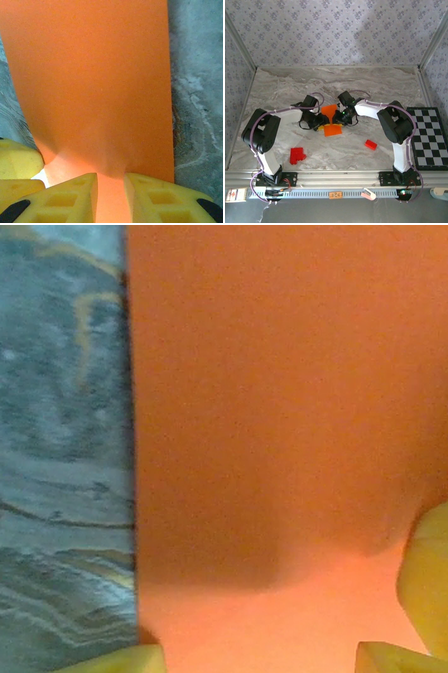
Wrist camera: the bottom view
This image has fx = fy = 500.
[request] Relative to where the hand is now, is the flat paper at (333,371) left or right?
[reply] Right.
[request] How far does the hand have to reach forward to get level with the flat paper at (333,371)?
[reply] 1.7 centimetres.
